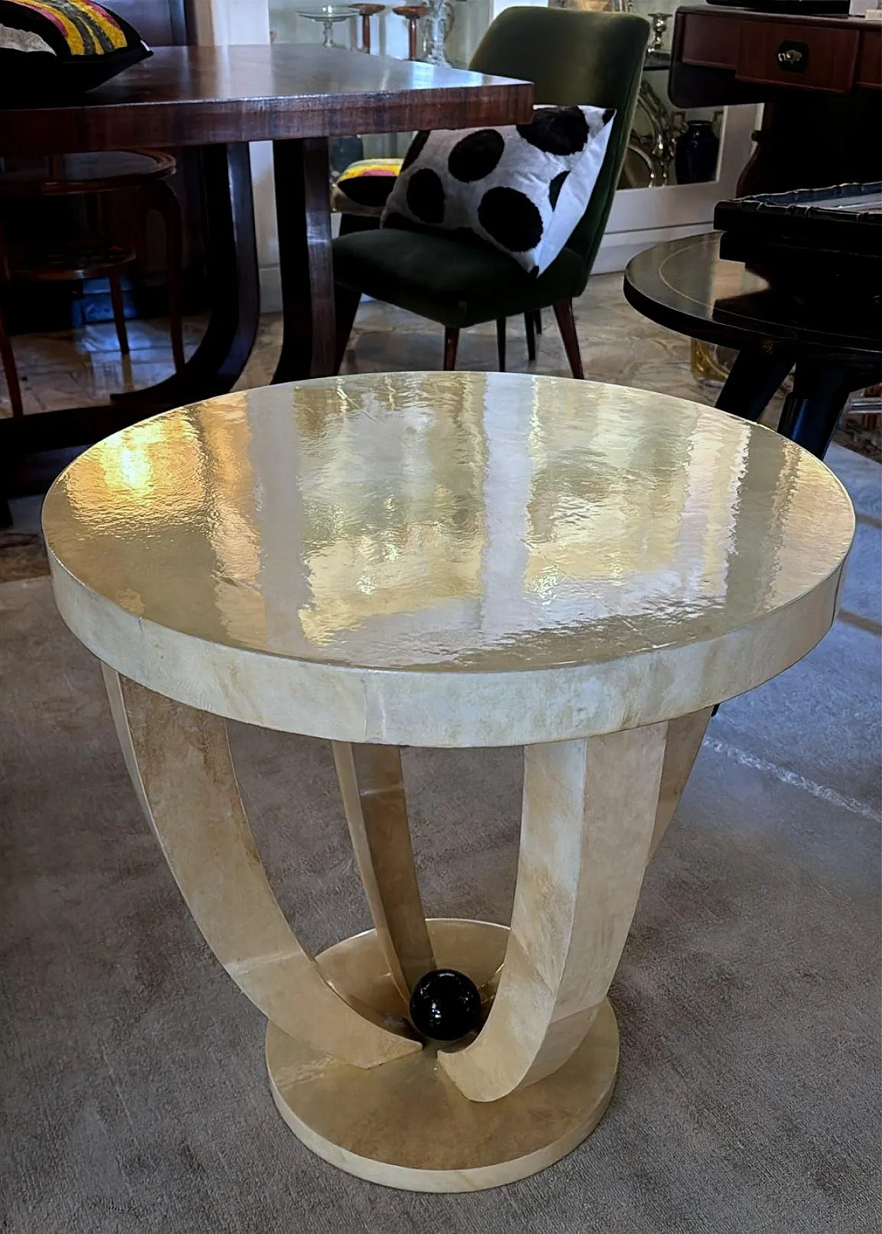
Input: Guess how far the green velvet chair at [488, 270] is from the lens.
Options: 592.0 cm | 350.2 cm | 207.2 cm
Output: 350.2 cm
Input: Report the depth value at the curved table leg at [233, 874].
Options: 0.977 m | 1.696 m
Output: 1.696 m
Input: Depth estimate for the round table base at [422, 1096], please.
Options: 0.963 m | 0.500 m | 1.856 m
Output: 1.856 m
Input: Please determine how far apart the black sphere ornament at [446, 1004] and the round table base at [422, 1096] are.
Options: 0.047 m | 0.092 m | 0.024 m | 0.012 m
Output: 0.092 m
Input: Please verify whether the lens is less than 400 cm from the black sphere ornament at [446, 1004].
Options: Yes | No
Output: Yes
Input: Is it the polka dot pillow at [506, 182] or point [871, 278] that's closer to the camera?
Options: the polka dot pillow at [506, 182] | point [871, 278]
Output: point [871, 278]
